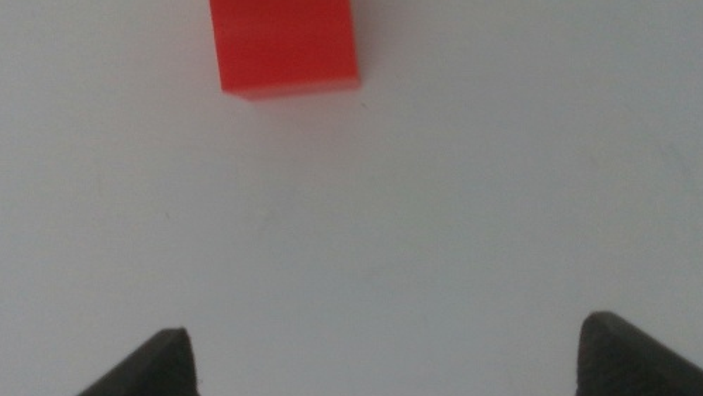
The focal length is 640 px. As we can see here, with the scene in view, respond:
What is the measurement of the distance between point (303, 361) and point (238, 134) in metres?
0.106

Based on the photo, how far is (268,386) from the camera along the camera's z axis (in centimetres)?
29.0

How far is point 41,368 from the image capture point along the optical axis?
0.957 ft

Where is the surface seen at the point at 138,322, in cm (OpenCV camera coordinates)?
(-9.5, 5.5, 28.9)

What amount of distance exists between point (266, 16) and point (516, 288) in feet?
0.515

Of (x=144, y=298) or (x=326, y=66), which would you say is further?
(x=144, y=298)

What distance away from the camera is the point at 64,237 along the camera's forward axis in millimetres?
287

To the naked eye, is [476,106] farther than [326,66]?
Yes

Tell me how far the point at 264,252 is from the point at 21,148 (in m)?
0.114

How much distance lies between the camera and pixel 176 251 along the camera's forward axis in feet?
0.939

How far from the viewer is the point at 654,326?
28.1 centimetres

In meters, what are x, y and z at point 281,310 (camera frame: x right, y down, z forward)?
(-0.032, 0.051, 0.287)

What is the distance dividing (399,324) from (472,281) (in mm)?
38

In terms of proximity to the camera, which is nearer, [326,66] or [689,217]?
[326,66]

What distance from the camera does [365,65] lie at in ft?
0.918

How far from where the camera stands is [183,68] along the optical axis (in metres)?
0.281

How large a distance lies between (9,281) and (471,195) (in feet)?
0.683

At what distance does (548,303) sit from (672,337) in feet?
0.189

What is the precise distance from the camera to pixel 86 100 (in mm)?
283

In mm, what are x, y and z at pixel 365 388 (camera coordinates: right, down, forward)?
(6, 87, 288)

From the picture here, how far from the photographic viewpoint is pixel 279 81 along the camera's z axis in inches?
9.48
